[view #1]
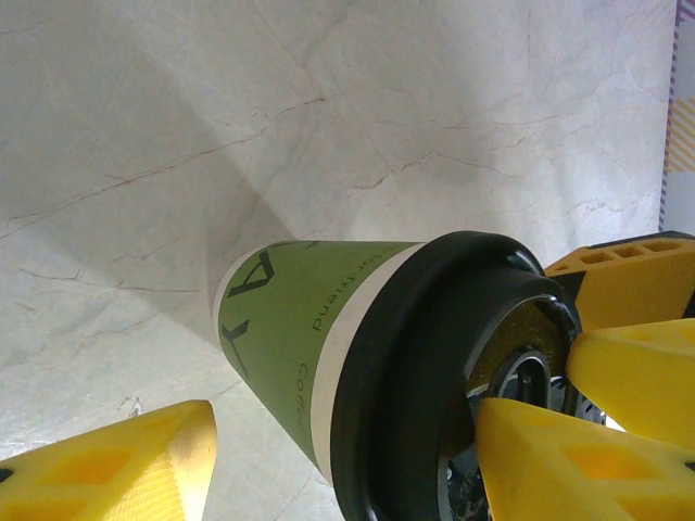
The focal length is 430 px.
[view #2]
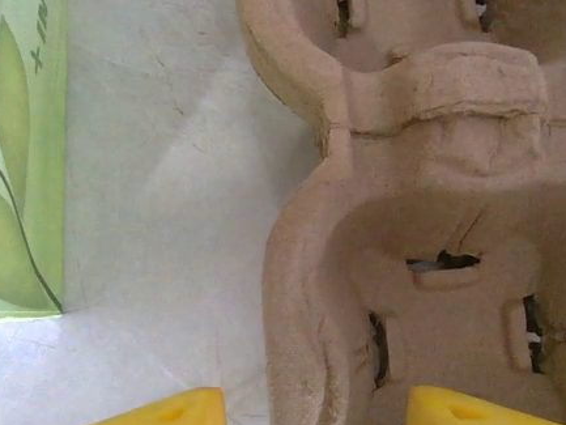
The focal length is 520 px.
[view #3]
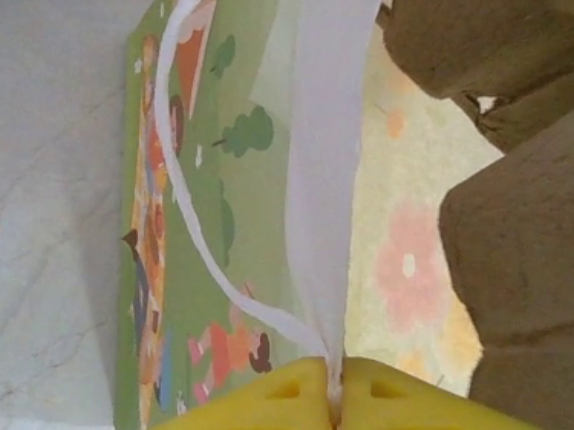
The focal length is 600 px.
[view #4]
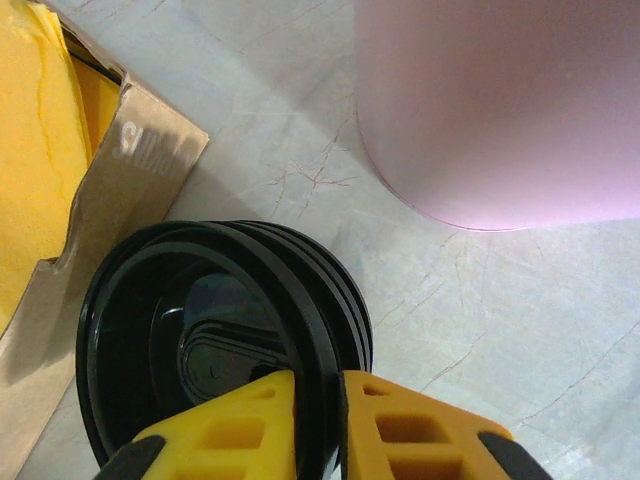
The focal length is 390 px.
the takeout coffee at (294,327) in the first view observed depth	11.7 cm.
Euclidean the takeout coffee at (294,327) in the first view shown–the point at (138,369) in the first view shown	8.9 cm.
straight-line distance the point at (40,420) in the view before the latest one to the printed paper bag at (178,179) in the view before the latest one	17.2 cm.
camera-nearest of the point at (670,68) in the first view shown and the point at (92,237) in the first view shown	The point at (92,237) in the first view shown.
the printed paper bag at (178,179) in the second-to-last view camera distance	20.6 cm.
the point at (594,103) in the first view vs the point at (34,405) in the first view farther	The point at (594,103) in the first view.
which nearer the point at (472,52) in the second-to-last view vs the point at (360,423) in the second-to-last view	The point at (360,423) in the second-to-last view.
